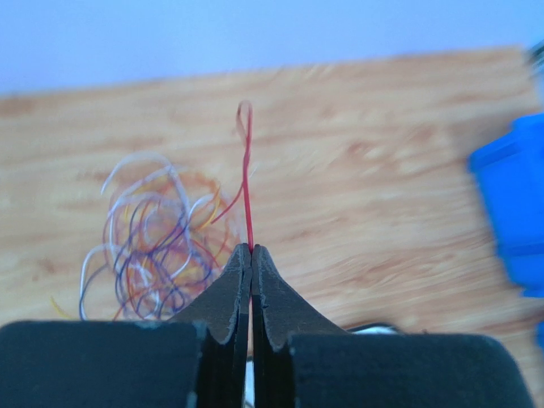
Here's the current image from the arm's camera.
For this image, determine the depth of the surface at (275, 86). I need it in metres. roughly 0.563 metres
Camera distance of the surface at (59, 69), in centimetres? roughly 45.8 centimetres
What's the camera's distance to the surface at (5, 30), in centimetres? roughly 37.6 centimetres
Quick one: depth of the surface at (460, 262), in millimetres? roughly 559 millimetres
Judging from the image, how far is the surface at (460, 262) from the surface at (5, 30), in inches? roughly 25.7 inches
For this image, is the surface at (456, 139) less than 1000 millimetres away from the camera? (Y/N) Y
